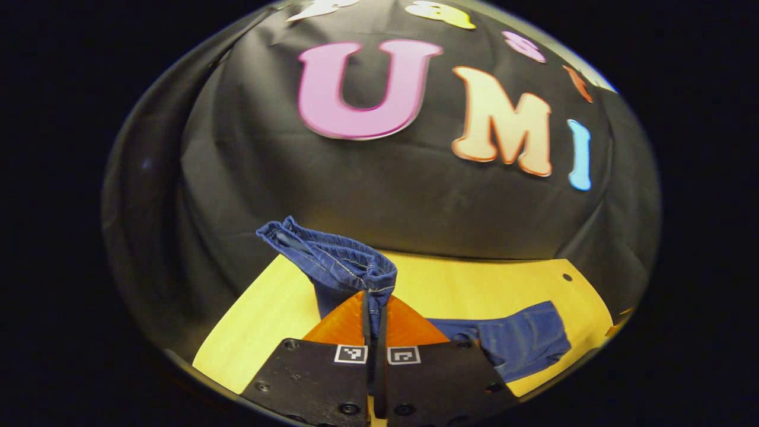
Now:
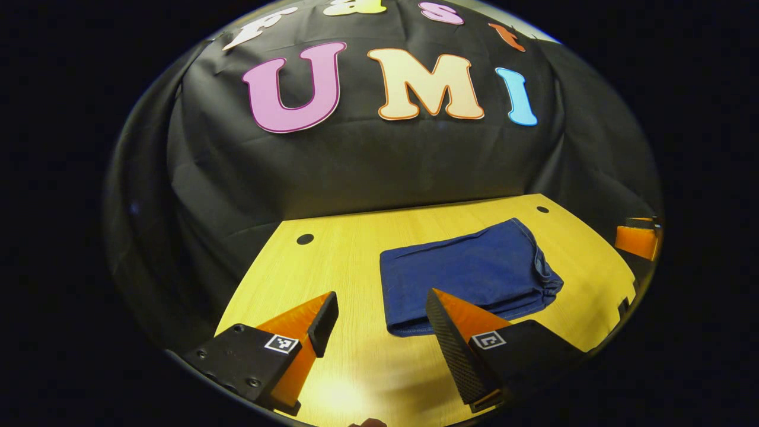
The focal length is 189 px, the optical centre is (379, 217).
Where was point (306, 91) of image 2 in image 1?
[376, 92]
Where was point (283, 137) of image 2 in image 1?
[328, 142]
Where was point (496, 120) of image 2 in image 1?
[558, 180]
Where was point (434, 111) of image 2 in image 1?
[509, 159]
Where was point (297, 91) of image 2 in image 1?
[364, 88]
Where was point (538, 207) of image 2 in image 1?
[564, 275]
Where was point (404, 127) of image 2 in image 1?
[472, 170]
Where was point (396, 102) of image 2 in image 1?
[475, 138]
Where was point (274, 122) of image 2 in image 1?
[322, 119]
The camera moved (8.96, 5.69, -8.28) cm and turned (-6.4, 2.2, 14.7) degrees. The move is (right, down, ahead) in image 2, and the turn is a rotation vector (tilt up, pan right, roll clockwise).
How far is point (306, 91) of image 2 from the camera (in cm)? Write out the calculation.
In image 1: (376, 92)
Lens distortion: too large to triangulate
Estimated depth ≈ 35.2 cm
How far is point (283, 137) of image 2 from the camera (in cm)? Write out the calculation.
In image 1: (328, 142)
Lens distortion: too large to triangulate
Estimated depth ≈ 42.6 cm
